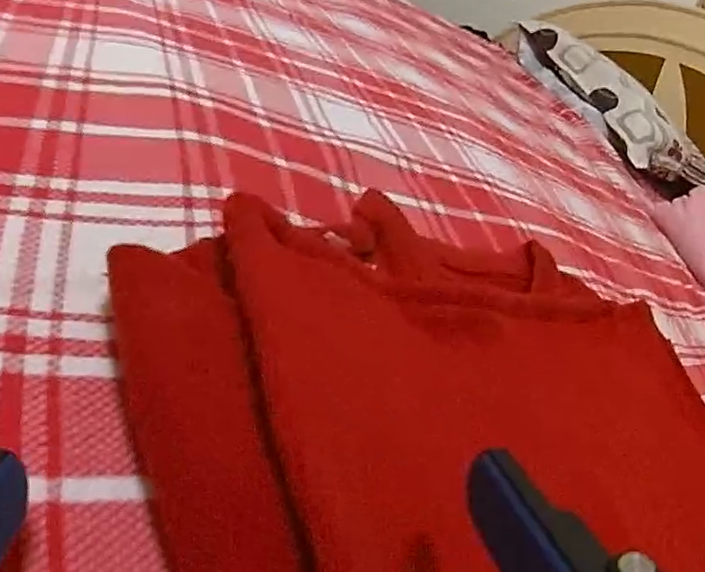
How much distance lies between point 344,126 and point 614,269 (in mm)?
310

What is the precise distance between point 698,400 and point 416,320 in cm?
28.8

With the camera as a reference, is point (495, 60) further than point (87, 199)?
Yes

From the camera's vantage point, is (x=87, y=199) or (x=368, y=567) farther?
(x=87, y=199)

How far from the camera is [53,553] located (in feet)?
0.348

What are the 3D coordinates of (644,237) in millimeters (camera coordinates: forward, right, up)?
(683, 414, 67)

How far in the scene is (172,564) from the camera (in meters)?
0.122

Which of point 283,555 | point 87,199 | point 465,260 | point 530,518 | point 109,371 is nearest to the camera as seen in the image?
point 530,518

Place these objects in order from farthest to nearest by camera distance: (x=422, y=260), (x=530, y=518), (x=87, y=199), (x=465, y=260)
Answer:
1. (x=465, y=260)
2. (x=422, y=260)
3. (x=87, y=199)
4. (x=530, y=518)

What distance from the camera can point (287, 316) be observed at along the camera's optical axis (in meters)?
0.171

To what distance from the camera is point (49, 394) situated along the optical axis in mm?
134

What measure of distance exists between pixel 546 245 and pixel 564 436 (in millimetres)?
217

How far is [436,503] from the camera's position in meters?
0.155

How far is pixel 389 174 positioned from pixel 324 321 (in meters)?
0.192

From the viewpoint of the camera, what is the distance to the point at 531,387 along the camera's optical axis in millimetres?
249

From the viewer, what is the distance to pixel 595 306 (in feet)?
1.105

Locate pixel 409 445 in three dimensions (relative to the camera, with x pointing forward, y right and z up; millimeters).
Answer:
(167, 19, -50)

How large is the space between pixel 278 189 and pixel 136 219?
0.278ft

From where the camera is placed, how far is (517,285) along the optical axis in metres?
0.330

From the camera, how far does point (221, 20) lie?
42.4 centimetres

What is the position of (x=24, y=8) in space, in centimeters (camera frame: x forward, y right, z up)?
(27.9, -20.9, 19.1)

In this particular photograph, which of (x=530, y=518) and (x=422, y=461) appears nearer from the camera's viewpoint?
(x=530, y=518)

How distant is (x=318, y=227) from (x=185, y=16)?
0.275 metres
